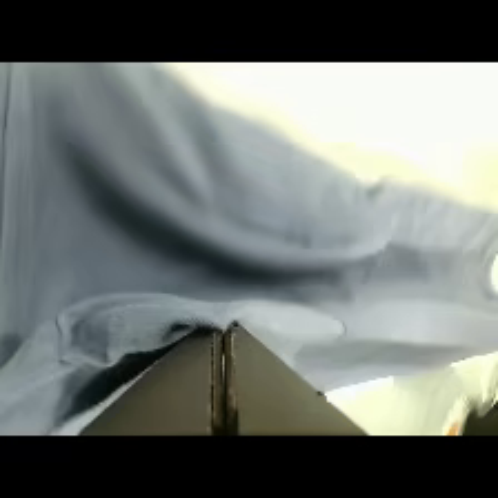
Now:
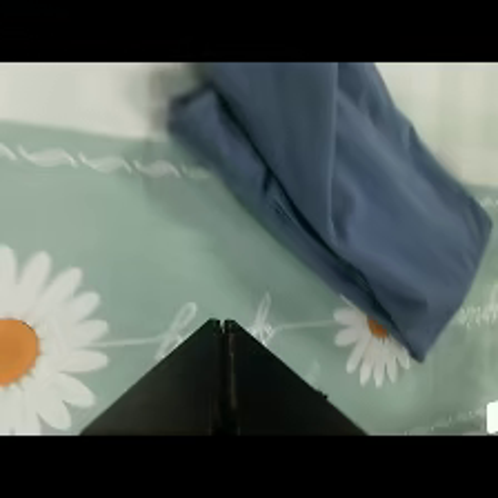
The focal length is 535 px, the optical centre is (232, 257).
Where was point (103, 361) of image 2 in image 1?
out of view
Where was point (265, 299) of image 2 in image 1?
out of view
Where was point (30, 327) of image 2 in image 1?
out of view
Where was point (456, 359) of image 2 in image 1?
out of view
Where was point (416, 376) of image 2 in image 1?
out of view
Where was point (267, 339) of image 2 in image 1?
out of view
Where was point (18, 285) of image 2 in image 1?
out of view
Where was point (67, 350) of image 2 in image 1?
out of view
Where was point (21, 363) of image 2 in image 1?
out of view
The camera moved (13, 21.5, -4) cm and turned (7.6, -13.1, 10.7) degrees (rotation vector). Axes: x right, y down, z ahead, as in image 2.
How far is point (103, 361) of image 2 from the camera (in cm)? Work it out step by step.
In image 1: out of view, so can't triangulate
Depth by eye ≈ 32.8 cm
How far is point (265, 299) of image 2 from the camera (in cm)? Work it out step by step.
In image 1: out of view, so can't triangulate
Depth by eye ≈ 39.9 cm
